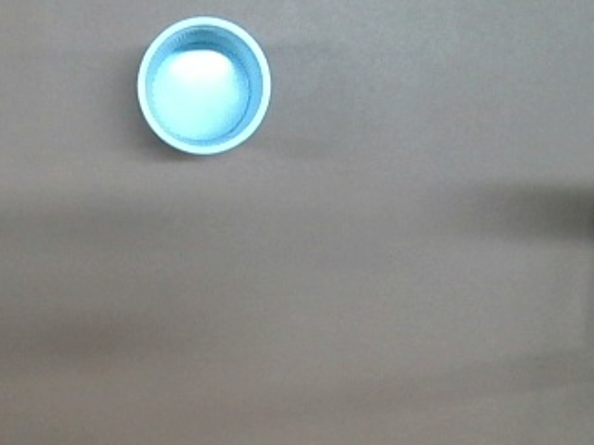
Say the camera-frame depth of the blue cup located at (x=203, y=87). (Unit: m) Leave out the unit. 0.56
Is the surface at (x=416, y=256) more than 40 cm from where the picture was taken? Yes.
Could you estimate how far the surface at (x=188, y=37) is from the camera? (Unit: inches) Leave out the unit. 20
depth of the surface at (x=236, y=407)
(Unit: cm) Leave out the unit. 62
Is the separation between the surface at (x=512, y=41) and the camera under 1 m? Yes.
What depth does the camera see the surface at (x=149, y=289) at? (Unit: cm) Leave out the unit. 59
